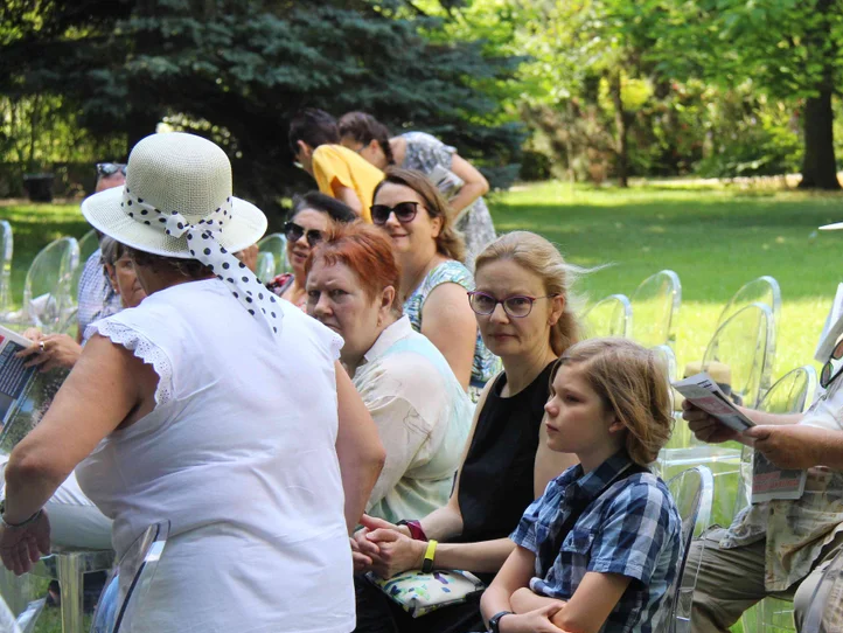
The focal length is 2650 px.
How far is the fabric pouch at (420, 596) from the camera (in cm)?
634.9
